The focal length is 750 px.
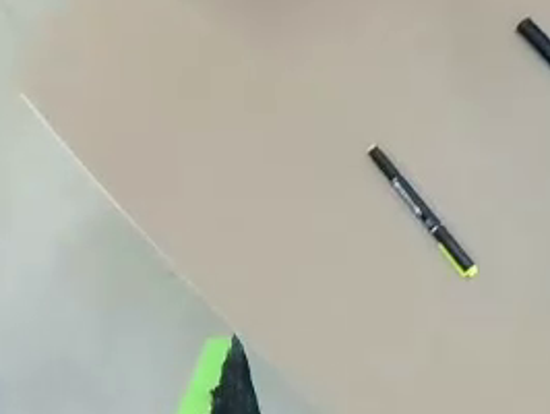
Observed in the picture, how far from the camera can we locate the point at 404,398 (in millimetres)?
575

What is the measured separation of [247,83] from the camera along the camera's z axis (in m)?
0.644

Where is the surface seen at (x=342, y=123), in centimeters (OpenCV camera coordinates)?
(5.6, -7.0, 62.5)

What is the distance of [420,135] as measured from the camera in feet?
2.011

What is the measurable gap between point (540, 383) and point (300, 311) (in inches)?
7.87

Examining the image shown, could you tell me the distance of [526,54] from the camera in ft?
2.008

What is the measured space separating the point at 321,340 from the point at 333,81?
0.714 ft

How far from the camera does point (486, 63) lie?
61.6 cm

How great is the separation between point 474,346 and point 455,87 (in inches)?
8.57

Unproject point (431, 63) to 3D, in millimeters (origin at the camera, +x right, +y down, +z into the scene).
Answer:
(133, -123, 624)

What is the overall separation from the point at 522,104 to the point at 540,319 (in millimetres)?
183

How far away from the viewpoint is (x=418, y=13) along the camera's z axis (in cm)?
63.3

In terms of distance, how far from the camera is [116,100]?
2.163 ft

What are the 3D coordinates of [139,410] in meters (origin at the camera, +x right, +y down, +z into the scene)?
(-0.285, 0.418, 1.492)

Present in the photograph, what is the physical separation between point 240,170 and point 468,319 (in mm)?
223

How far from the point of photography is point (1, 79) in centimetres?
168.4

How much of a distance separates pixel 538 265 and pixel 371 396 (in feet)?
0.559

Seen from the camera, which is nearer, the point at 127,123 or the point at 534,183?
the point at 534,183

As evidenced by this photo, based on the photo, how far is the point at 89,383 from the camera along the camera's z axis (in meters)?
1.515
